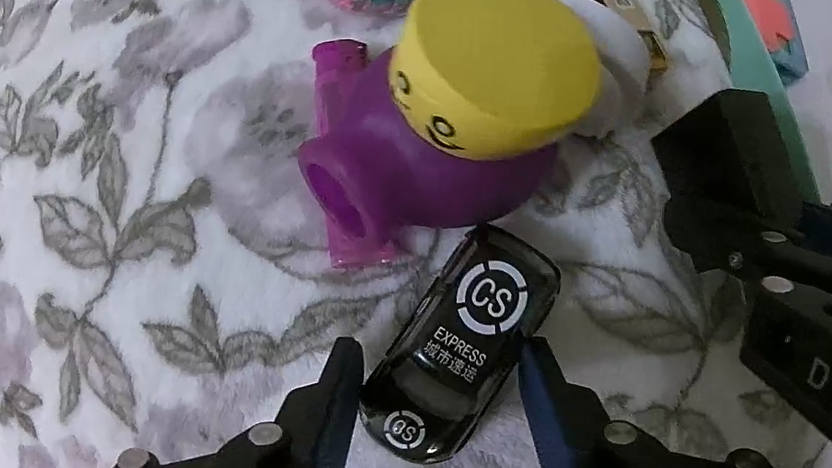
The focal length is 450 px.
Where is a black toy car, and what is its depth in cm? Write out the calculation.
Location: (468, 346)
Edges: (411, 315), (506, 381)
Span in the image = sqrt((506 - 411)^2 + (381 - 315)^2) = 116 px
Real span: about 2.9 cm
Depth = focal length * real span / span in the image = 450 * 2.9 / 116 = 11.2 cm
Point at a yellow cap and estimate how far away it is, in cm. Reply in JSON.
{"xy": [460, 127], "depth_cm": 8.5}
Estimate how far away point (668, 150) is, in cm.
13.6
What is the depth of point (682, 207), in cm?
12.5
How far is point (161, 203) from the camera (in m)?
0.14
